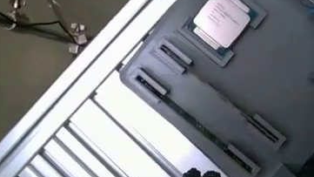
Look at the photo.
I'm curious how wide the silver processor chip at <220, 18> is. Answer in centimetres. 4.2 centimetres
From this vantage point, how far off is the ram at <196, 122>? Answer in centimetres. 32.8 centimetres
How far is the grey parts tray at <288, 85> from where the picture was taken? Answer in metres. 0.323 metres
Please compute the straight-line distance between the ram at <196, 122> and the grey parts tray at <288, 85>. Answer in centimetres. 9.3 centimetres
